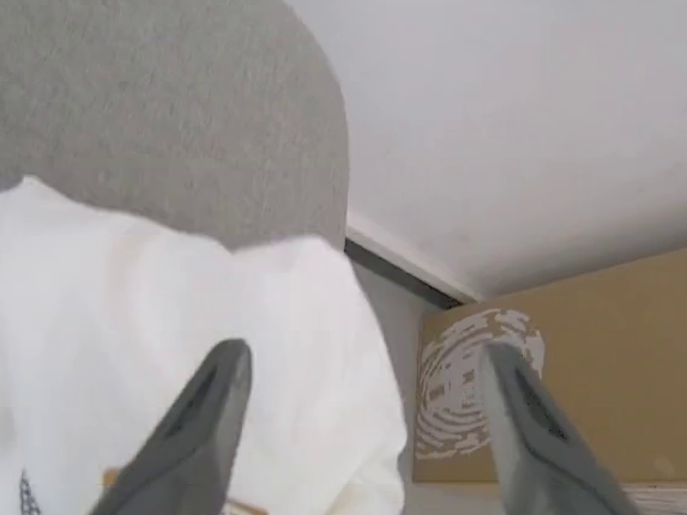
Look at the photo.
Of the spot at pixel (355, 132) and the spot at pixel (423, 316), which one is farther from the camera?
spot at pixel (423, 316)
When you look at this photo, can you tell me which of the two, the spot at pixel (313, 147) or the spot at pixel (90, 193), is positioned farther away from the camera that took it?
spot at pixel (313, 147)
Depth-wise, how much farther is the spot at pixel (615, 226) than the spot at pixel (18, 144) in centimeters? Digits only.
49.2
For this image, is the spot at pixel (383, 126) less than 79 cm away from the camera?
Yep.
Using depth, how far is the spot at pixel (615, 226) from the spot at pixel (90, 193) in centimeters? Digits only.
63.1
